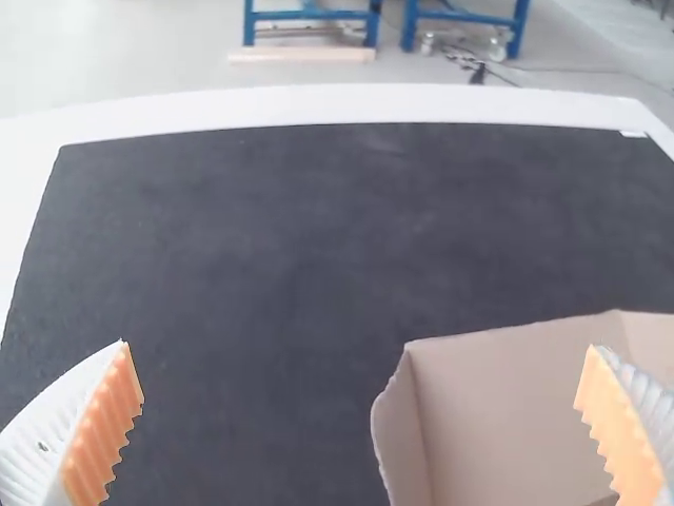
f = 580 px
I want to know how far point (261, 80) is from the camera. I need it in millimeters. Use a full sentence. The photo places point (261, 80) at a depth of 2659 mm.
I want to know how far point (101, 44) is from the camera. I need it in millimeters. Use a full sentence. The photo places point (101, 44) at a depth of 2993 mm.
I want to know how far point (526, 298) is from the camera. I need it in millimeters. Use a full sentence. The photo places point (526, 298) at a depth of 582 mm.
